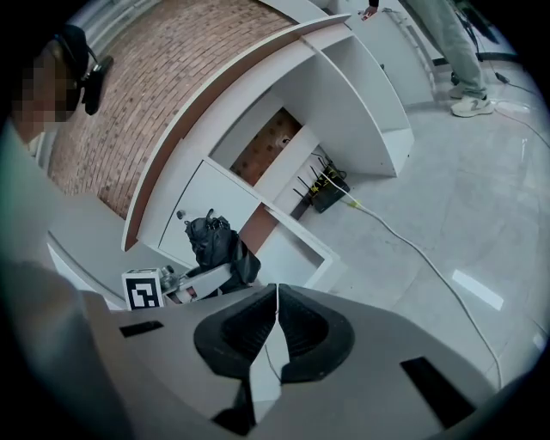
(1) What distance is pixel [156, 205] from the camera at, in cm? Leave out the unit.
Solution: 27.0
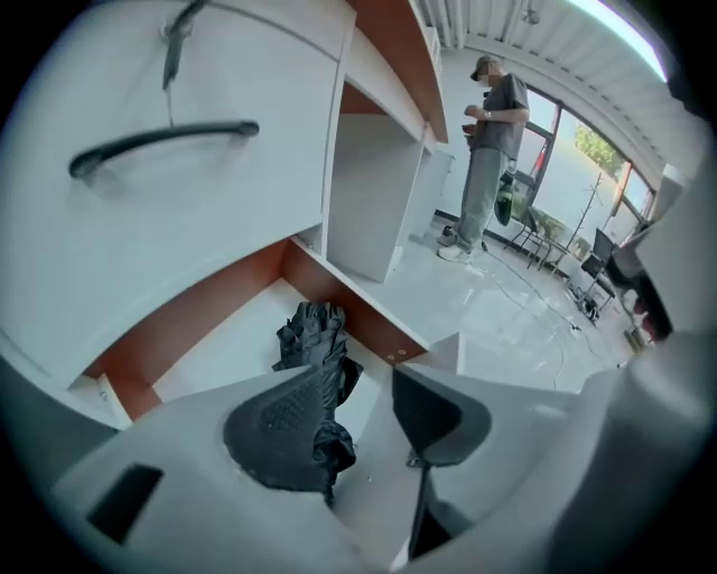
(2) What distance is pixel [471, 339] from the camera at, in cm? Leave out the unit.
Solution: 69.3
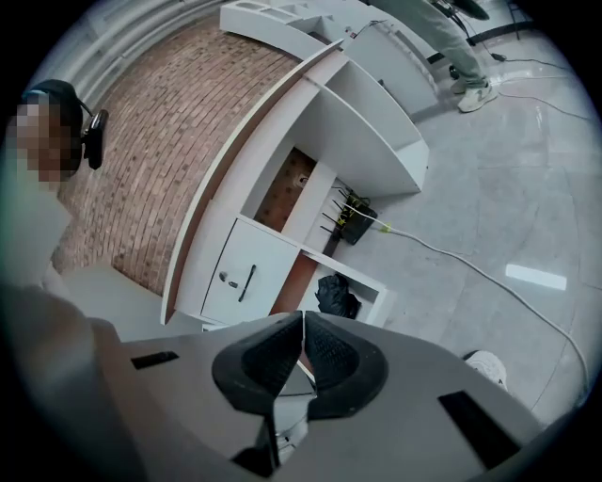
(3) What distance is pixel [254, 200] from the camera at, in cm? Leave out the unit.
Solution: 71.4
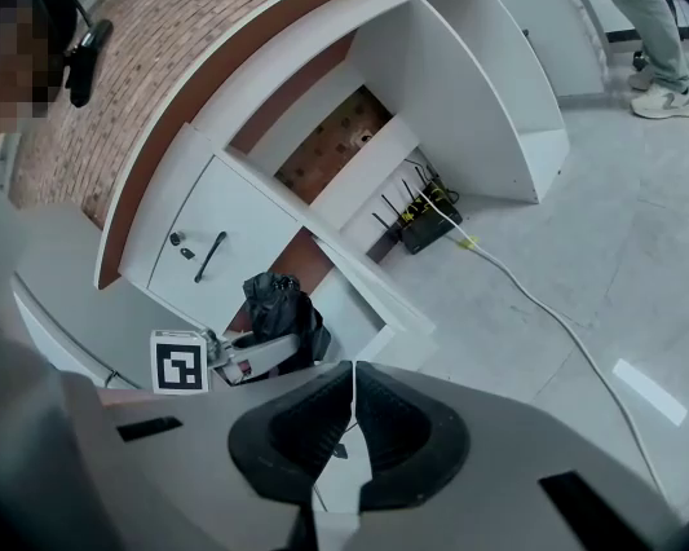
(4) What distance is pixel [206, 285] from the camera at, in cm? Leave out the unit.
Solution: 32.8
